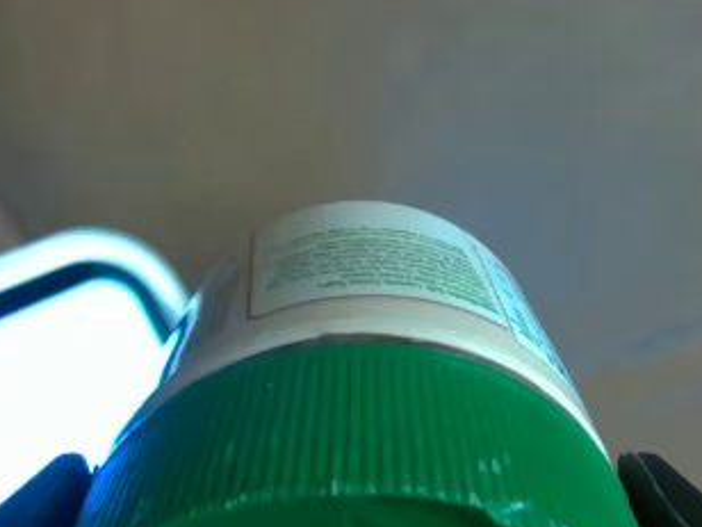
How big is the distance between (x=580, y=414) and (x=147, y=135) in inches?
7.82

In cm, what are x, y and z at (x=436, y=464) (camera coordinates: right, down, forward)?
(0.8, 1.8, 6.6)

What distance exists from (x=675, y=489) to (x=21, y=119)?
260 mm

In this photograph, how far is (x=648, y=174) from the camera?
0.182m

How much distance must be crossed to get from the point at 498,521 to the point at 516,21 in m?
0.154

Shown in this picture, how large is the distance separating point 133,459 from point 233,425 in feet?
0.041

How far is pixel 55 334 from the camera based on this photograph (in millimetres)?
167

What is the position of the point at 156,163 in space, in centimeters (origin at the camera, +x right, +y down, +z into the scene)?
(-6.6, -3.4, 25.3)

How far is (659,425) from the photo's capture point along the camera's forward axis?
19.8 centimetres

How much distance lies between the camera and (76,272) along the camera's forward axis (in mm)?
174

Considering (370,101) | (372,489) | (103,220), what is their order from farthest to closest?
1. (103,220)
2. (370,101)
3. (372,489)

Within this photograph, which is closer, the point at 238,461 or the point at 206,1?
the point at 238,461

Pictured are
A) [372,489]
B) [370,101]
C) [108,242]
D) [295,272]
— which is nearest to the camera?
[372,489]

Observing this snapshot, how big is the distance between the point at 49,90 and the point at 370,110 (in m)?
0.128

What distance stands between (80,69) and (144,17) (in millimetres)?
34

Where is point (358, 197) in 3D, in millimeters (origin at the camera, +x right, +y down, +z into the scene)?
(3, -20, 221)

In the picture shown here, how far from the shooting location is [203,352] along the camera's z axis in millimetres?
89

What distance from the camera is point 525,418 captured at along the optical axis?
2.98 inches

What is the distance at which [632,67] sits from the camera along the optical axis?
17.8 cm

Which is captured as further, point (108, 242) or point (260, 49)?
point (260, 49)

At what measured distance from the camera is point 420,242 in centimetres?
10.6

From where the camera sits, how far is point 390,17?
0.664 feet

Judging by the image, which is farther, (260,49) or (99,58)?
(99,58)
